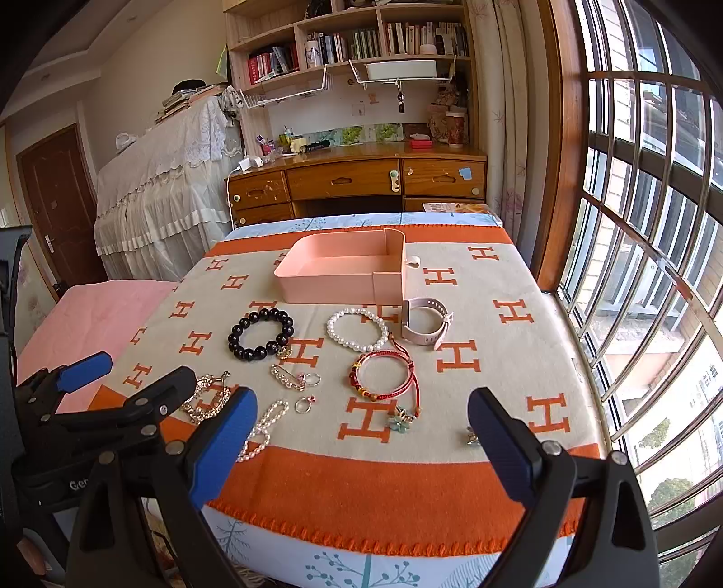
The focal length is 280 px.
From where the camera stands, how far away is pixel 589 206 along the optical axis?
1.978ft

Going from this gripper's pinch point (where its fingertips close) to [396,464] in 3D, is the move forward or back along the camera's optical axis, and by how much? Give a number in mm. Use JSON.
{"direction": "forward", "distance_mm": 71}

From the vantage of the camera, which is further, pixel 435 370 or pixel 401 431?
pixel 435 370

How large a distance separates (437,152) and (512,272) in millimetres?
777

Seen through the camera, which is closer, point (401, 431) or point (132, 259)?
point (401, 431)

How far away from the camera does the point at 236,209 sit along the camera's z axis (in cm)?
119.3

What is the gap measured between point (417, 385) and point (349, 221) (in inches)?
17.38

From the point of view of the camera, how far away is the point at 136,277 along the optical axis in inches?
56.91

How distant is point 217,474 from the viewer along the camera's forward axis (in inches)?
2.67

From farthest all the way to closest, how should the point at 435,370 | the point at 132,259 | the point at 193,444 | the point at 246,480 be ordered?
the point at 132,259
the point at 435,370
the point at 246,480
the point at 193,444

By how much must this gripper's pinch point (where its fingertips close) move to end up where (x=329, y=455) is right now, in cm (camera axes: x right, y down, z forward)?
(-2.9, 8.6, 8.4)

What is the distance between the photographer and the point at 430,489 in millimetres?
180

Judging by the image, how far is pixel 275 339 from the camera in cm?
33.2

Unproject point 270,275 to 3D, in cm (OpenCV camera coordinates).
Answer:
(-15.8, -6.2, 45.3)

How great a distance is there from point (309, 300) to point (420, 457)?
24.8 cm

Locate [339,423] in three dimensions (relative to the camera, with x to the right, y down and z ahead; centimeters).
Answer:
(-2.1, 10.1, 23.7)

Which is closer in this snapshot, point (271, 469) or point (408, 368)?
point (271, 469)

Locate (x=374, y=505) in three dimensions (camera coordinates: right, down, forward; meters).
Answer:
(0.009, 0.149, 0.176)

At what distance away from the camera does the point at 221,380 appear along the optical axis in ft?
0.941

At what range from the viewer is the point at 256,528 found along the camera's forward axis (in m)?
0.161

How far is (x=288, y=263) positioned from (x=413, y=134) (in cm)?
127.1

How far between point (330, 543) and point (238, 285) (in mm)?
410

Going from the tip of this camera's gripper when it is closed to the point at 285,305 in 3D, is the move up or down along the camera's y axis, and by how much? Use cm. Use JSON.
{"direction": "up", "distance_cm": 4.5}

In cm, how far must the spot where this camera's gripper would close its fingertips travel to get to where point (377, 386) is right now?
13.9

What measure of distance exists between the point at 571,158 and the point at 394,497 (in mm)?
916

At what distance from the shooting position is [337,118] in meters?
1.293

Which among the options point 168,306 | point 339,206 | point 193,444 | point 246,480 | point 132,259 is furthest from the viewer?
point 132,259
